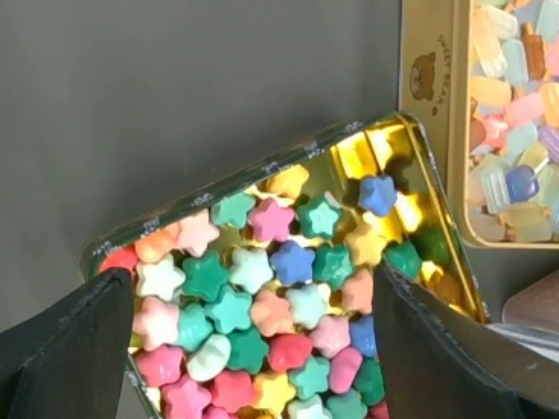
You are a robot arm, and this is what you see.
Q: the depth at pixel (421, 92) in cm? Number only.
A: 33
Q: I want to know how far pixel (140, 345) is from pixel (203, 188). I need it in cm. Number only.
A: 8
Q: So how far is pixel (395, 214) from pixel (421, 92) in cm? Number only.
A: 7
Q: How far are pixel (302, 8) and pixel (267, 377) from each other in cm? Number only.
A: 19
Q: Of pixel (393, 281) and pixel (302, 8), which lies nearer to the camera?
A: pixel (393, 281)
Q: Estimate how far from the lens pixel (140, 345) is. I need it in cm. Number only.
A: 27
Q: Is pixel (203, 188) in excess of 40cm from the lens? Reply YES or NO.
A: NO.
